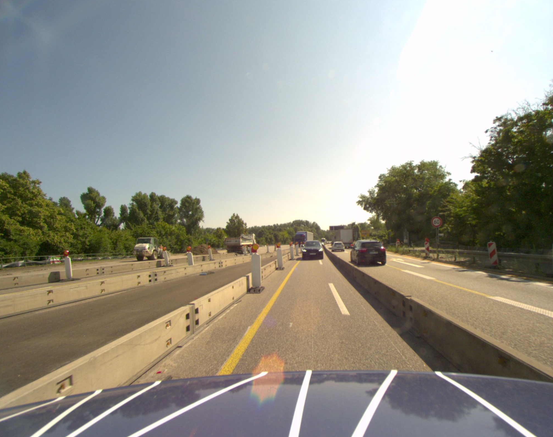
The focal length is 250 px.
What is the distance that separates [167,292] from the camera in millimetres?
9651

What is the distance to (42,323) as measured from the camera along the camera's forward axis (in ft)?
21.5

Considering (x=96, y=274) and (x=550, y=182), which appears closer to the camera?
(x=550, y=182)

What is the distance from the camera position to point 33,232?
29960mm

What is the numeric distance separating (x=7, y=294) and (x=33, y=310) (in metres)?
6.09

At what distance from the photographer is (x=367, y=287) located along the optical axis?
7.00 m

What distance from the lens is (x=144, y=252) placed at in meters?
29.5

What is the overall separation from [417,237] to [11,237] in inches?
2060

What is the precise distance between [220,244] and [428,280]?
7115 cm

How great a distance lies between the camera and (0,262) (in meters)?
25.7

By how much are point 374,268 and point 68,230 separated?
119 feet

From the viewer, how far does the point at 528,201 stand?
43.0 ft

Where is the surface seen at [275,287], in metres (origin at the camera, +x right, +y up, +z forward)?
(0.02, -2.62, 9.32)

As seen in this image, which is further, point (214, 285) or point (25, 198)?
point (25, 198)

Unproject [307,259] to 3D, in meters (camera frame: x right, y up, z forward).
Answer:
(3.06, -3.79, 22.68)

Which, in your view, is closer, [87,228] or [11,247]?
[11,247]

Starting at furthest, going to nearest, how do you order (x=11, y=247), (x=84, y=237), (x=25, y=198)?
(x=84, y=237), (x=25, y=198), (x=11, y=247)

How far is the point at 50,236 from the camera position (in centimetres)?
3188

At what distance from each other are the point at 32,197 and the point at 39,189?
1704 millimetres

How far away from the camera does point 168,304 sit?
7.65 metres

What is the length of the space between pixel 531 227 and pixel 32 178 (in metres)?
47.6

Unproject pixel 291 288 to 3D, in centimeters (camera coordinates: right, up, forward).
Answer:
(63, -258, 905)

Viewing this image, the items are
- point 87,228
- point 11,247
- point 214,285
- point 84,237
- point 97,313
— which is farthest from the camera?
point 87,228
